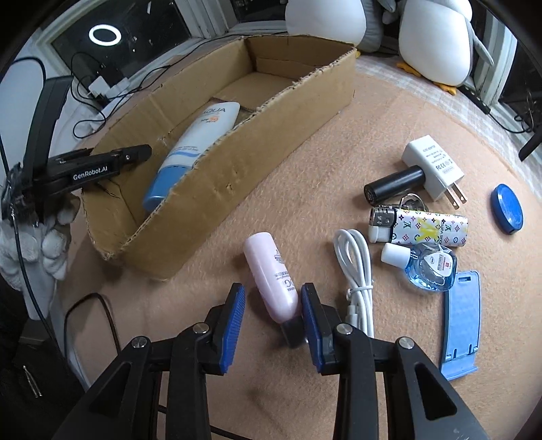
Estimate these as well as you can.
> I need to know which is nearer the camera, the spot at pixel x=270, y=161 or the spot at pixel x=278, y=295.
the spot at pixel x=278, y=295
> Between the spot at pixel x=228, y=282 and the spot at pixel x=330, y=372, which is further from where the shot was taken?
the spot at pixel x=228, y=282
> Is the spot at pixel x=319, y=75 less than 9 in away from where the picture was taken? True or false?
true
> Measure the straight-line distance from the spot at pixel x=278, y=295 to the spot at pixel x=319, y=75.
5.6 in
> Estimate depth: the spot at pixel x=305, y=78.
4.0 in
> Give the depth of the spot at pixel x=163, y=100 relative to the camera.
7.1 in
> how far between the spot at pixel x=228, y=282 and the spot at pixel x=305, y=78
5.6 in
